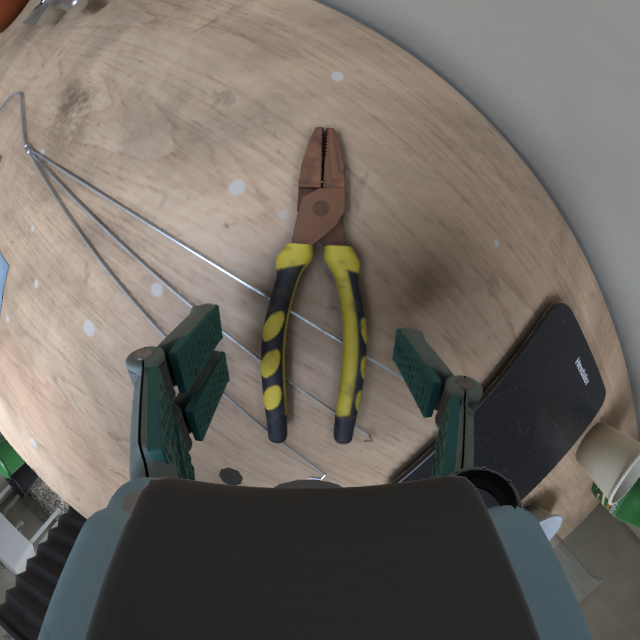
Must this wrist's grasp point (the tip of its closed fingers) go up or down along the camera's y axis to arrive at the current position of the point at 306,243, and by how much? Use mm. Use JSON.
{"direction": "up", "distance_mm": 59}

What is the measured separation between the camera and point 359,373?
167mm

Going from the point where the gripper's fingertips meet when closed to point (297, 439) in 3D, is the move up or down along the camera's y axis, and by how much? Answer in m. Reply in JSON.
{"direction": "down", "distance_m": 0.070}

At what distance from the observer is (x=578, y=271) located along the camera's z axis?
0.568 ft

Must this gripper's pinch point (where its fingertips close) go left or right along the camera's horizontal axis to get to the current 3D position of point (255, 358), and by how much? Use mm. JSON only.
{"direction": "left", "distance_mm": 37}

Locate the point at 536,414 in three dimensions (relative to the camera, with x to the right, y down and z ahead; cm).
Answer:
(18.1, 7.9, 18.2)

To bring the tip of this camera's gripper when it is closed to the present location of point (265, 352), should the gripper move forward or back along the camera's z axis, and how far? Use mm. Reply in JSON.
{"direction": "forward", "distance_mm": 30}

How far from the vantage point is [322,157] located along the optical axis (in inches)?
6.04

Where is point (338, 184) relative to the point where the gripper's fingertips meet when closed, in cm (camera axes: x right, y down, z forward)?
(1.5, -9.3, 1.6)

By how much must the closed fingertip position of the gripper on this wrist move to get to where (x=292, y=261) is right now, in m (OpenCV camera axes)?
(-0.010, -0.049, 0.020)

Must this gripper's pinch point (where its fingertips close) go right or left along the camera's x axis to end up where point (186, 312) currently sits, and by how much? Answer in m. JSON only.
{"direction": "left", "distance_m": 0.082}

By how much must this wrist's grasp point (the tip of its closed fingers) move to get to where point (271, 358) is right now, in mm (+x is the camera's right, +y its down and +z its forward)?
(-23, 5, 30)

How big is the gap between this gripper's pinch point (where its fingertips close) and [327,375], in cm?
5.8

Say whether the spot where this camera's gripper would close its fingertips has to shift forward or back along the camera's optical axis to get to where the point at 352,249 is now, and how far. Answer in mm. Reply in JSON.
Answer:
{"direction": "forward", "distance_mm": 24}

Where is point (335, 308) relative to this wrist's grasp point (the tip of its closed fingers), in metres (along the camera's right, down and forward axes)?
(0.015, -0.024, 0.043)

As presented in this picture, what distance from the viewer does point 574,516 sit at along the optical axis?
10.67 inches

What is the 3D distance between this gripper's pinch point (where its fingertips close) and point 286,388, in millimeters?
64

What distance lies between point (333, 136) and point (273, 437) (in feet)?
0.619
